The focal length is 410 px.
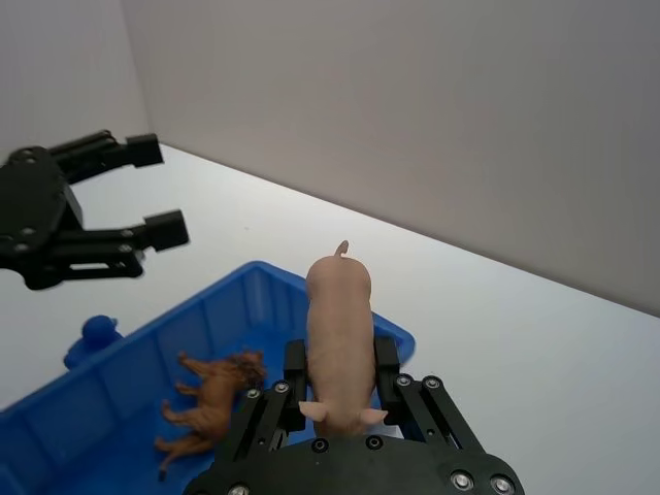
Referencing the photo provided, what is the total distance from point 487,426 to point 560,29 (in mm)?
372

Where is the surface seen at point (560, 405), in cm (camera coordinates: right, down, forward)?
(19.7, 13.4, 34.2)

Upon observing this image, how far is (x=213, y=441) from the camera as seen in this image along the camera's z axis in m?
0.302

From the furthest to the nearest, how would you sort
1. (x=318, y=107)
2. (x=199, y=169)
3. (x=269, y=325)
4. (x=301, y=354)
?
(x=199, y=169), (x=318, y=107), (x=269, y=325), (x=301, y=354)

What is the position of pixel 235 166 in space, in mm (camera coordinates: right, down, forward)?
(-177, -156, 775)

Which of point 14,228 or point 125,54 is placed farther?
point 125,54

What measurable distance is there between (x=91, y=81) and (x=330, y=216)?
1.785 ft

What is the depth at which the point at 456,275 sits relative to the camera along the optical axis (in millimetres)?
494

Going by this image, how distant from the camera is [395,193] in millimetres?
584

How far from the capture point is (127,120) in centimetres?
84.3

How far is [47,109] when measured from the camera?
2.386 ft

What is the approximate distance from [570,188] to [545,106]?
0.304ft

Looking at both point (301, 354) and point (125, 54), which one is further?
point (125, 54)

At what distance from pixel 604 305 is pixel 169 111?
817mm

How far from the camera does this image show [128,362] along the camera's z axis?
1.005 ft

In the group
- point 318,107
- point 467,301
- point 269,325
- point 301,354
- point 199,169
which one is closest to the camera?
point 301,354

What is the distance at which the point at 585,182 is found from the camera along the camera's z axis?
42.9 cm

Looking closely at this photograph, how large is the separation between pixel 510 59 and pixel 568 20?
58 millimetres

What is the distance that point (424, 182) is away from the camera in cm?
54.7

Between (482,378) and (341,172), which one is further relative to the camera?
(341,172)

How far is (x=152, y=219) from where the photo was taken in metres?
0.203

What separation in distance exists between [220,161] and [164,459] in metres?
0.604

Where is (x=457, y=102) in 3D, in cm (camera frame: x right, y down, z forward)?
(15.1, -17.1, 47.5)
